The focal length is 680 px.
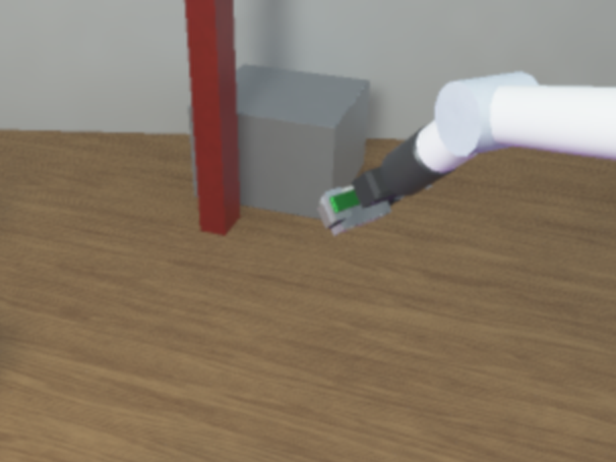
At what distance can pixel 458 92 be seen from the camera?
473 mm

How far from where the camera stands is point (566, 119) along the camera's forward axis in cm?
40.0

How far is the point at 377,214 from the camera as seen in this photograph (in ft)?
2.282

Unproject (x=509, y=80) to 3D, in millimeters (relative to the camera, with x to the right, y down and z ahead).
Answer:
(142, -106, 476)

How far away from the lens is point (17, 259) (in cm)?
243.4

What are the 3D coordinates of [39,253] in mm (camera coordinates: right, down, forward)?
(-975, 81, 2472)

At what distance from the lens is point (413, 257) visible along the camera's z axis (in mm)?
2512

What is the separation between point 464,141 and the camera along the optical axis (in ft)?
1.567

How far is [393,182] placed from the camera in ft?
1.934

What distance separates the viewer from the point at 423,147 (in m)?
0.538

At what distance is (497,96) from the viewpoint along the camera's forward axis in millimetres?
459
